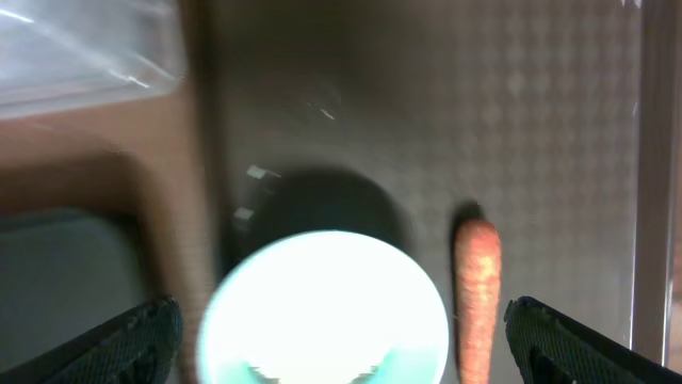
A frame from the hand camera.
Query: Can you tell how far the point at (41, 186) is from the camera (m)? Return JSON.
Result: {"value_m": 0.184}
Query: depth of the point at (501, 160)
I need it in m. Return JSON.
Result: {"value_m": 0.226}
Query: How far is the point at (189, 59) from where the picture was taken (m)? Return JSON.
Result: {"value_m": 0.188}
